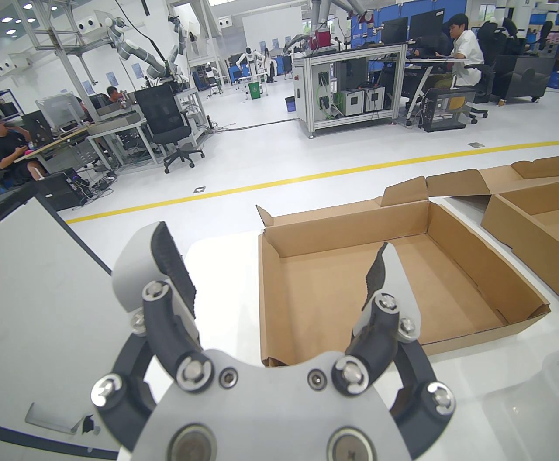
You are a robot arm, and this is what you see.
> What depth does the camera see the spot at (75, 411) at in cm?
approximately 36.3 cm
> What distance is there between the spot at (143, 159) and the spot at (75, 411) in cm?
approximately 404.1 cm
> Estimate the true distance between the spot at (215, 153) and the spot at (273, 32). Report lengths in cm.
approximately 438.3 cm
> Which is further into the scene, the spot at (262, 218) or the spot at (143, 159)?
the spot at (143, 159)
